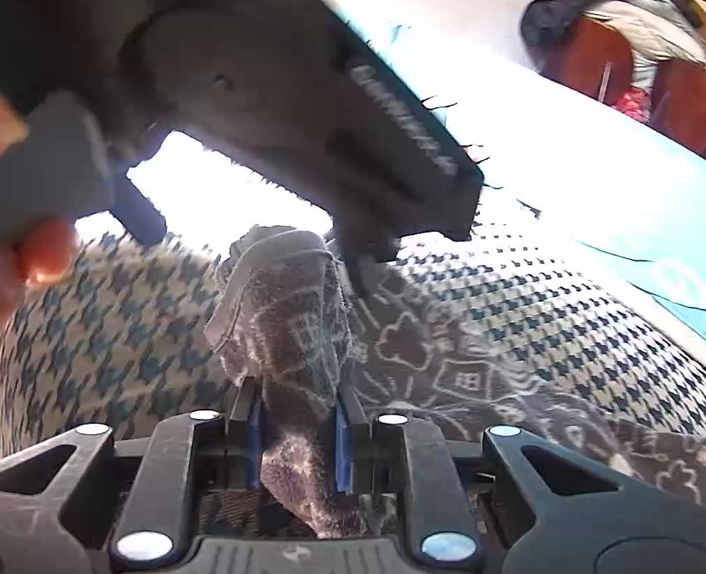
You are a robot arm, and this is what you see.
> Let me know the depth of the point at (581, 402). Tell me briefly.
Roughly 25.7 centimeters.
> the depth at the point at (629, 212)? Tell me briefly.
50.7 centimeters or so.
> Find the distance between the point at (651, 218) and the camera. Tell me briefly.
I'd estimate 48.9 centimeters.
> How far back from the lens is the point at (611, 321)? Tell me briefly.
Maybe 41.9 centimeters.
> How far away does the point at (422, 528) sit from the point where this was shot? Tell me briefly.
That's 6.3 centimeters.
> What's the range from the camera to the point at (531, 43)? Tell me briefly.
Maybe 162.9 centimeters.
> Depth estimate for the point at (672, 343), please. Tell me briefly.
Somewhere near 42.8 centimeters.
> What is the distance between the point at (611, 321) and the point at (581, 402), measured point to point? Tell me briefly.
About 19.6 centimeters.
